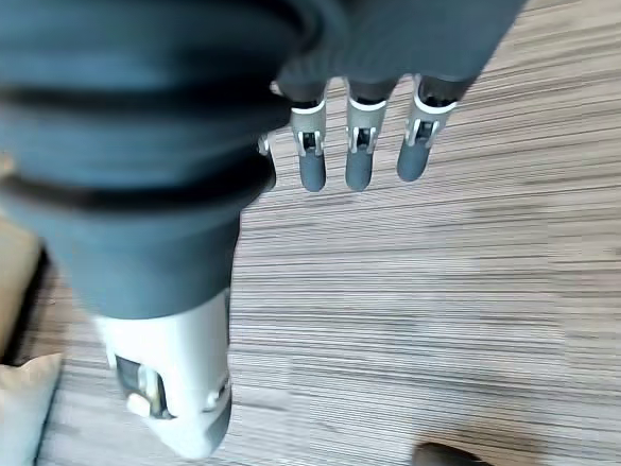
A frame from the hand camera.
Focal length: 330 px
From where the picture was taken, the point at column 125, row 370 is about 2.5 in away.
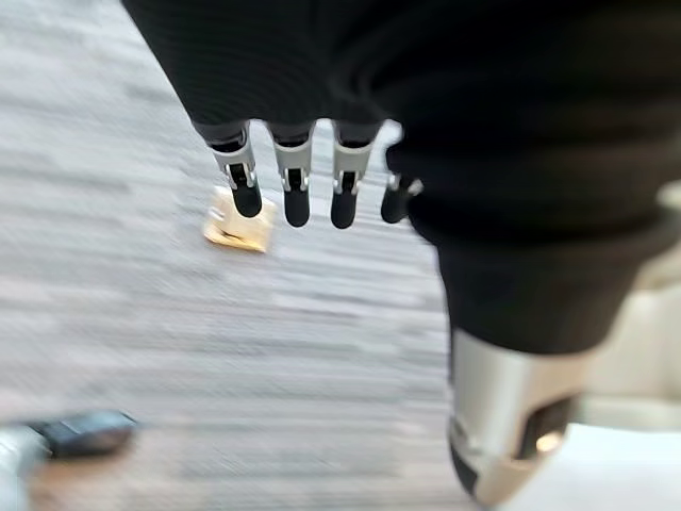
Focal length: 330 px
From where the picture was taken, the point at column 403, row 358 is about 27.5 in away.
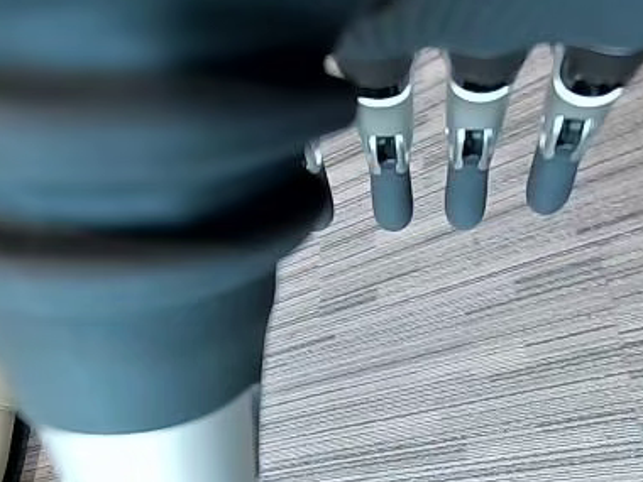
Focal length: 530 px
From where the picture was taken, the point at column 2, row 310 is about 2.1 in away.
